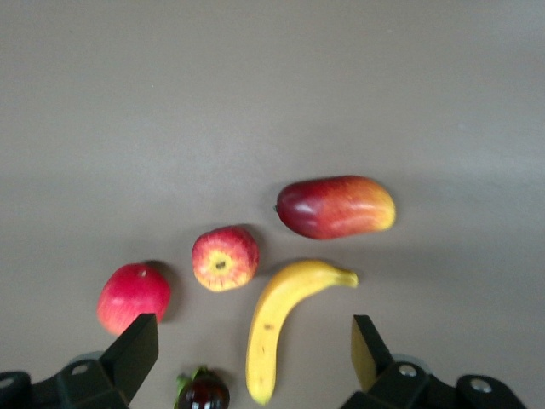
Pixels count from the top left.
If you index the photo as a matrix with rows counted from the top, does the plain red fruit at x=337, y=206 sit in an earlier row than the banana?
Answer:
yes
After the wrist spins the camera half a turn around its viewing axis, where would the plain red fruit at x=337, y=206 be relative to the apple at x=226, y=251: right or left?
Answer:
left
If this photo were mirrored horizontally, which would appear on the left, the plain red fruit at x=337, y=206 or the apple?
Answer:
the plain red fruit
If you index the photo as a matrix with rows counted from the top, does the banana sit in a later row than the plain red fruit at x=337, y=206?
Answer:
yes
